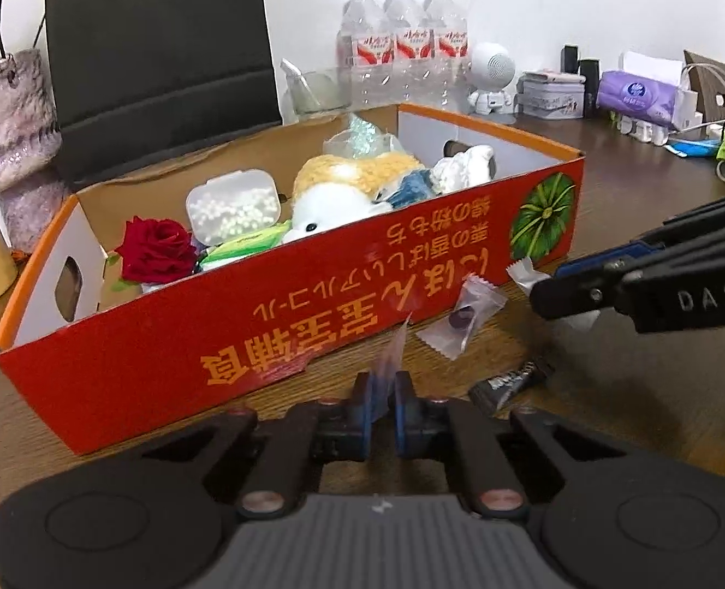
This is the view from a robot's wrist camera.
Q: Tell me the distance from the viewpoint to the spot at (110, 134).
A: About 35.8 cm.
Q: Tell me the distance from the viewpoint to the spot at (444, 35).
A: About 48.9 cm.
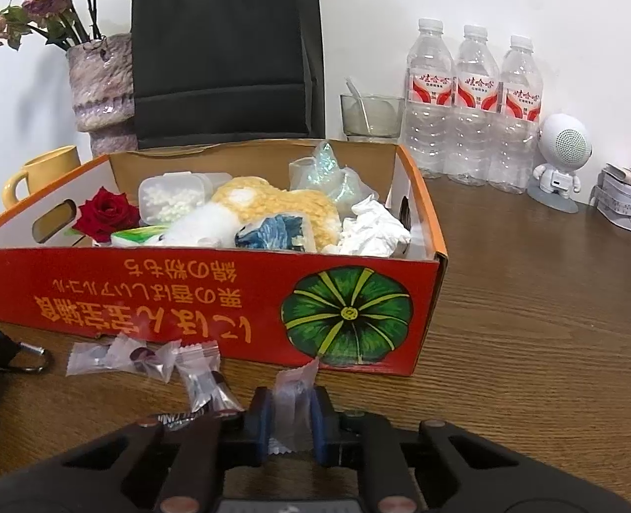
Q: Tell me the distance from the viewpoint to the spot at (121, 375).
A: About 17.7 cm.
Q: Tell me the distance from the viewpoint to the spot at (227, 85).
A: About 42.6 cm.
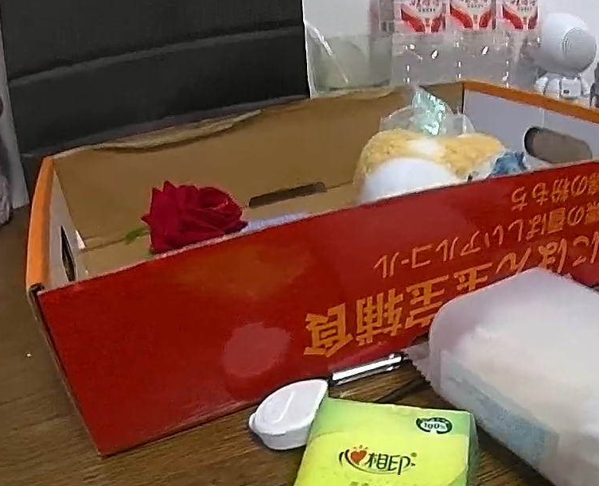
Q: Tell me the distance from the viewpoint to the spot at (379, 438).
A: About 15.6 cm.
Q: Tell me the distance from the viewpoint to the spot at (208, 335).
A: About 20.0 cm.
